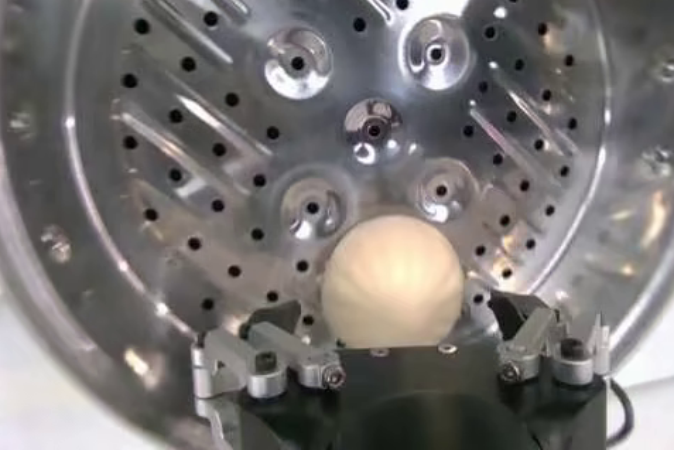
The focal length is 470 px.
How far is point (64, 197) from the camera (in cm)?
20.0
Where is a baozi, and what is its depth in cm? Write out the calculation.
Location: (390, 280)
Endpoints: (324, 281), (464, 281)
Apparent size = 464 - 324 = 140 px
True size ≈ 7.7 cm
Distance = focal length · true size / apparent size = 470 · 7.7 / 140 = 25.9 cm
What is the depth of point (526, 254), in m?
0.282
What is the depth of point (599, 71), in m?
0.259
